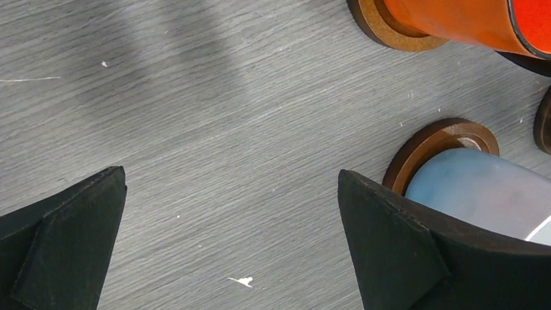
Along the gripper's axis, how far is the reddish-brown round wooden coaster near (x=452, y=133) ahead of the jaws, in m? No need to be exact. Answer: Around 0.09 m.
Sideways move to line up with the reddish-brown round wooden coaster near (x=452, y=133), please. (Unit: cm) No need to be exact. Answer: Right 17 cm.
